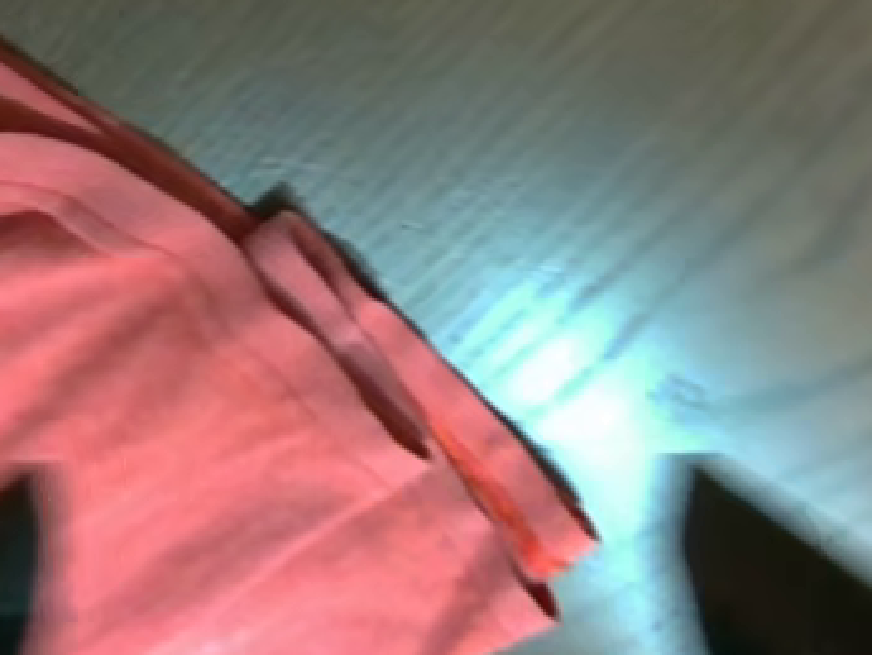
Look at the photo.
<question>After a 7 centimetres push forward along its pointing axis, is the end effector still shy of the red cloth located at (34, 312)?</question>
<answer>Yes</answer>
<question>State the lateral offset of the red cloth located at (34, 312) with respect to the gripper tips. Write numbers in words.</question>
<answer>Left by seven centimetres</answer>
